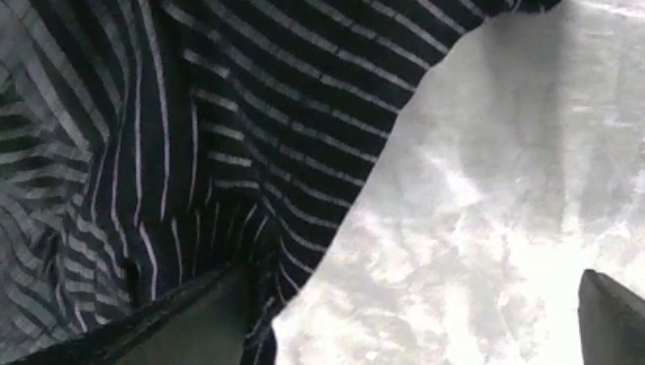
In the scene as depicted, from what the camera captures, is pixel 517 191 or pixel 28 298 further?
pixel 28 298

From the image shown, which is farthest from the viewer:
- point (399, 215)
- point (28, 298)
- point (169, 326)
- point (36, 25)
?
point (28, 298)

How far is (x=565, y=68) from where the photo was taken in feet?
0.420

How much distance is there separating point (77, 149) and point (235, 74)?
0.043 m

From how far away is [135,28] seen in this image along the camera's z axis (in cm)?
13.3

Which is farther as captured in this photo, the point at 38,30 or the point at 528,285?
the point at 528,285

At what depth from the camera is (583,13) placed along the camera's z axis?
120mm

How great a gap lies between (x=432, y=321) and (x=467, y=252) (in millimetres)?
30

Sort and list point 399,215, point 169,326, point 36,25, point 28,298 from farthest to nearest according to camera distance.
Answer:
point 28,298 > point 399,215 > point 36,25 > point 169,326

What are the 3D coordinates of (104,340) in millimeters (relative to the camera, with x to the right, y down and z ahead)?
(-31, 23, 104)

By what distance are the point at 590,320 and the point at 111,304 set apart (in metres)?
0.112

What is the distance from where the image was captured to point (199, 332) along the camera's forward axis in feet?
0.406

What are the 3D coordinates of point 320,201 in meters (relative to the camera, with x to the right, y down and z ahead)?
(0.000, 0.004, 0.154)

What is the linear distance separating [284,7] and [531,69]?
0.049 metres

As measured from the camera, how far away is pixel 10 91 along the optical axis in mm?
148

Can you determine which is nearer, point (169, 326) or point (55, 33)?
point (169, 326)

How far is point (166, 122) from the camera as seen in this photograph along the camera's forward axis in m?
0.140

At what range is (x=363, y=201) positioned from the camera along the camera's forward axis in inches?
6.26

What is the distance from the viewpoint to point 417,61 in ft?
0.432

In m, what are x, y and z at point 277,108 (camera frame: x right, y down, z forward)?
(-0.008, -0.014, 0.138)

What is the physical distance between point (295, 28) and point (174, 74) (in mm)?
26

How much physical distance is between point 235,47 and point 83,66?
0.105ft

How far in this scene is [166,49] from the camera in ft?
0.435
